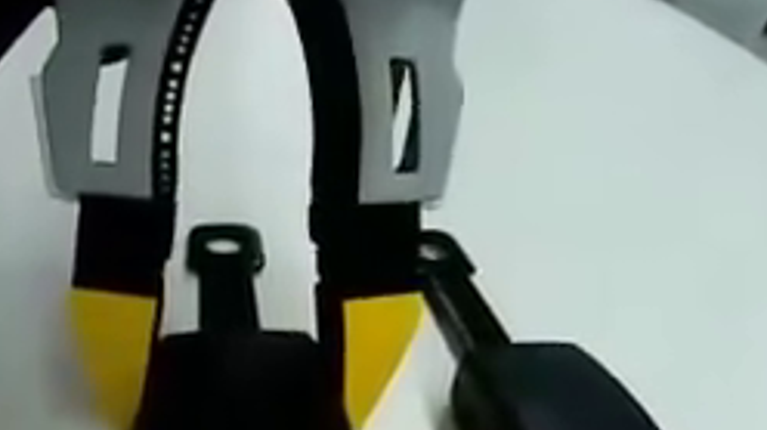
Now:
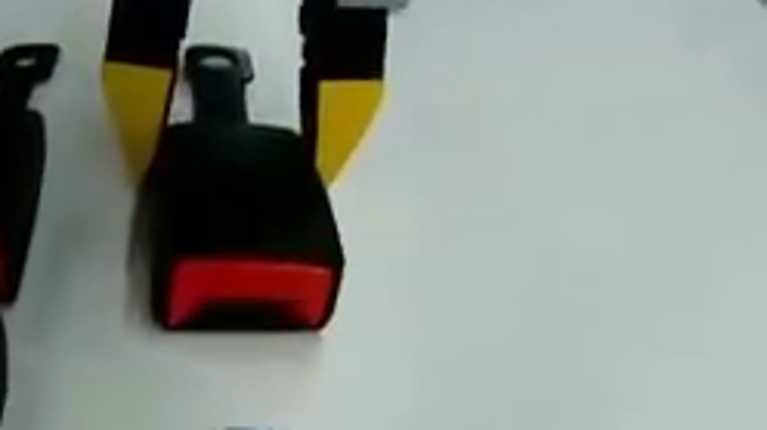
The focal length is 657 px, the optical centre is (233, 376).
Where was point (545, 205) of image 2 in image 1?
[757, 387]
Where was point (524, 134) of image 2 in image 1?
[715, 305]
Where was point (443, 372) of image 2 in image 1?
out of view
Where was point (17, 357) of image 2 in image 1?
out of view
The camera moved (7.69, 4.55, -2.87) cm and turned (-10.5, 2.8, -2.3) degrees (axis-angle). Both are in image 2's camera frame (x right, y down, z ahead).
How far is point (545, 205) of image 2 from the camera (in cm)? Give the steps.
In image 1: (757, 387)
Lens distortion: too large to triangulate
Depth ≈ 24.6 cm
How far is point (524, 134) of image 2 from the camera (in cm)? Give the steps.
In image 1: (715, 305)
Lens distortion: too large to triangulate
Depth ≈ 27.5 cm
